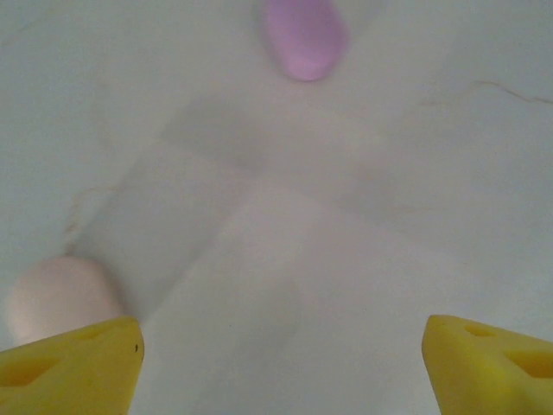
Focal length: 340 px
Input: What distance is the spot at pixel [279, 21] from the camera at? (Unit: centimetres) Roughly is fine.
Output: 19 cm
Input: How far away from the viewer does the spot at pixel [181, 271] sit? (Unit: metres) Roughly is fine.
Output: 0.19 m
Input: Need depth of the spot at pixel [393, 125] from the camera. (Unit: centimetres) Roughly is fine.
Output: 22 cm
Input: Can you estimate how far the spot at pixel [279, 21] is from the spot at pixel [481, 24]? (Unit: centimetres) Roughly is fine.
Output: 16 cm
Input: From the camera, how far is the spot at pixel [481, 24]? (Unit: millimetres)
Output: 246 mm
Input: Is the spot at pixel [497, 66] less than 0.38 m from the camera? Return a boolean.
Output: true
